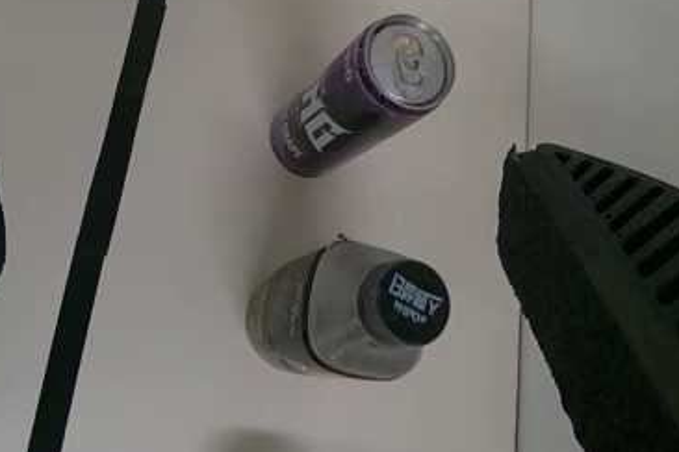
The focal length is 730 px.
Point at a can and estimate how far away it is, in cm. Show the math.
Location: (390, 76)
Edge pixels: (331, 64), (392, 134)
Size in the image = √((392 - 331)² + (134 - 64)²) = 93 px
Physical size ≈ 5.1 cm
Depth = focal length · physical size / size in the image = 730 · 5.1 / 93 = 40.0 cm
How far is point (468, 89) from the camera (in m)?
0.582
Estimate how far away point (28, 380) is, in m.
0.411
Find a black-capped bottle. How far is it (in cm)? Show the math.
Location: (353, 308)
Edge pixels: (331, 372), (367, 245)
Size in the image = √((367 - 331)² + (372 - 245)²) = 132 px
Physical size ≈ 6.4 cm
Depth = focal length · physical size / size in the image = 730 · 6.4 / 132 = 35.4 cm
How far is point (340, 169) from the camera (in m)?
0.521
